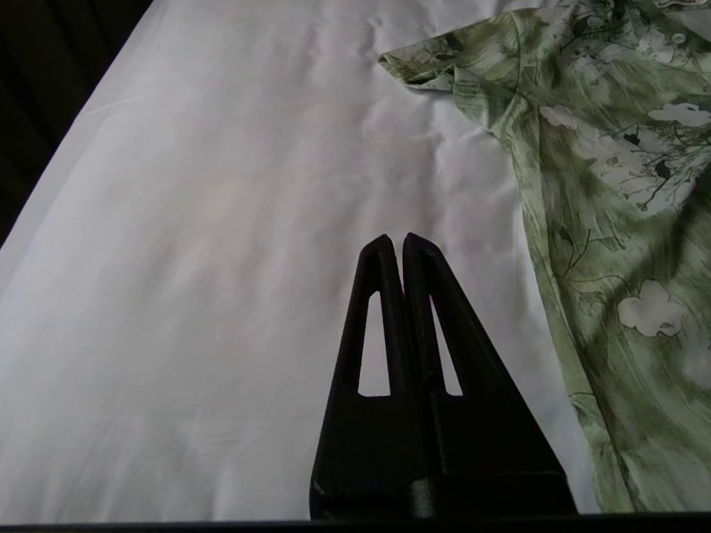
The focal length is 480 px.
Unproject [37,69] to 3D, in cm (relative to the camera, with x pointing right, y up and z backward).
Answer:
(-82.0, 50.8, -123.8)

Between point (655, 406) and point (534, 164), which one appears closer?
point (655, 406)

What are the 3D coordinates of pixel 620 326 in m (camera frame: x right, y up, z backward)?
(0.178, -0.040, -0.318)

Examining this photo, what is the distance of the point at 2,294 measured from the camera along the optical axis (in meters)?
0.332

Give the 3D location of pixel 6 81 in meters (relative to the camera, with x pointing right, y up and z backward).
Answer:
(-0.881, 0.467, -1.211)

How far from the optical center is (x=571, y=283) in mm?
342

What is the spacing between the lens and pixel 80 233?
1.165 feet

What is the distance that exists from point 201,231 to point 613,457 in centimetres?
30.8

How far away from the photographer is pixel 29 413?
27.3cm

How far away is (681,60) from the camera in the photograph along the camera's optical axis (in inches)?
20.75

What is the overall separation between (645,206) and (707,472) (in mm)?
207

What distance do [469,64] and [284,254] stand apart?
0.328 m

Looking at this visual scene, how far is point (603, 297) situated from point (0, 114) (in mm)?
1418

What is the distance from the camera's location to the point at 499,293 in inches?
13.51

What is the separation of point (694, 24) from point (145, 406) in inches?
28.80

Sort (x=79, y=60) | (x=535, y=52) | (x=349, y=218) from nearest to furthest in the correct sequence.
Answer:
(x=349, y=218) → (x=535, y=52) → (x=79, y=60)

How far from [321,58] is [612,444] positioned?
0.458m

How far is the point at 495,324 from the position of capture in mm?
327

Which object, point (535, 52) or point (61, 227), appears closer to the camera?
point (61, 227)

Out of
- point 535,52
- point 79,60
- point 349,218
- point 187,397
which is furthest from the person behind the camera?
point 79,60

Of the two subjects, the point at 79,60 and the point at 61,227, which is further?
the point at 79,60

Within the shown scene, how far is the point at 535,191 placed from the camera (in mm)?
384

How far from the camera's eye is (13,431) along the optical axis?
26.6 centimetres
